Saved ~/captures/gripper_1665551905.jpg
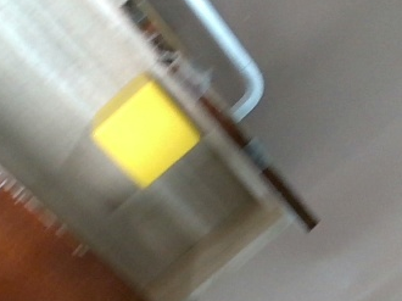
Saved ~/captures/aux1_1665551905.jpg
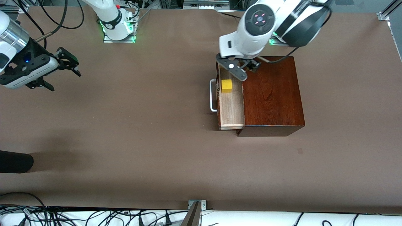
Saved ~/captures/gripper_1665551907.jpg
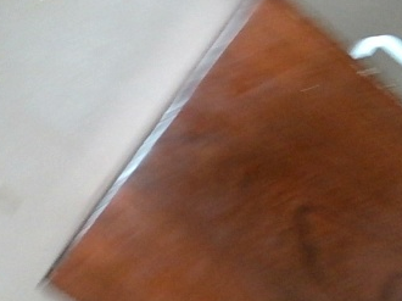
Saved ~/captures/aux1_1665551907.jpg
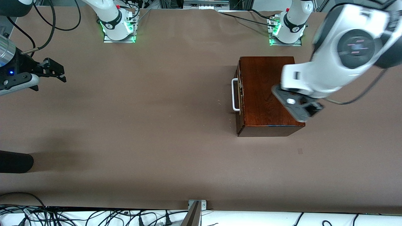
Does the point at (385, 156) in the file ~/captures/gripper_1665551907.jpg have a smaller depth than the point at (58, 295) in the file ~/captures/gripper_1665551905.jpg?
no
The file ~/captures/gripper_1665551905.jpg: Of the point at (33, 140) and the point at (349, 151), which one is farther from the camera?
point at (349, 151)
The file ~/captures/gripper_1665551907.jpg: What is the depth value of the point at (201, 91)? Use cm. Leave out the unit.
31.1
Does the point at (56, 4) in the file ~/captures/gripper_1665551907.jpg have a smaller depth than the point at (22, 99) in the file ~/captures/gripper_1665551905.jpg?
no
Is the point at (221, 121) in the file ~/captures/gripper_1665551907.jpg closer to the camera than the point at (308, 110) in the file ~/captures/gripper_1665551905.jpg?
yes
